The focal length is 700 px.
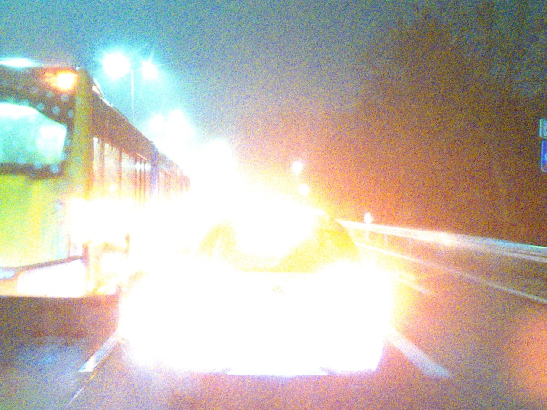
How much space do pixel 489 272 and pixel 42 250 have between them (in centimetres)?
1115

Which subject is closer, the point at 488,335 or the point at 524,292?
the point at 488,335

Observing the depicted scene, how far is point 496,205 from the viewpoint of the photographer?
28.3 meters

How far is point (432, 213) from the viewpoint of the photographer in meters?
36.8

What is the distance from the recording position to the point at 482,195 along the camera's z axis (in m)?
26.8

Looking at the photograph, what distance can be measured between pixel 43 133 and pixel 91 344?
2376mm

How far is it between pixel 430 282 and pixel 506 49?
1577cm

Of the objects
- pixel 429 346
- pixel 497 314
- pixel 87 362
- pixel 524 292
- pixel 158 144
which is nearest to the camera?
pixel 87 362

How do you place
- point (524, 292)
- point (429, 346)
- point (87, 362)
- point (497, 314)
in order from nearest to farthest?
point (87, 362)
point (429, 346)
point (497, 314)
point (524, 292)

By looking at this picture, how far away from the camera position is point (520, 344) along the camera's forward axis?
26.4 ft

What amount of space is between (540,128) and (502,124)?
45.5 ft

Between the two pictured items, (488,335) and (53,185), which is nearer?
(53,185)

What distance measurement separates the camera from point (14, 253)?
795 cm

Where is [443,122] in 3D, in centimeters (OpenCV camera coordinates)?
(756, -350, 3126)

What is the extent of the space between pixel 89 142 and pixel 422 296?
22.6 ft

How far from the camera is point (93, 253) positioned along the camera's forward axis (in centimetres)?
818

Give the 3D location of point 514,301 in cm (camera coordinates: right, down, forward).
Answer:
(404, 154, 1182)

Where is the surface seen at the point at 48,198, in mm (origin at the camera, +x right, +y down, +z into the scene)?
(-2589, -69, 7978)

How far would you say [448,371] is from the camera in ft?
21.9

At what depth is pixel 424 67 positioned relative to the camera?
87.9ft

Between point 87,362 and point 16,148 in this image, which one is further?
point 16,148

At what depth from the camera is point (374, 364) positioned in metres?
5.17

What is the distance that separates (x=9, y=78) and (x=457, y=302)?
7.58 metres
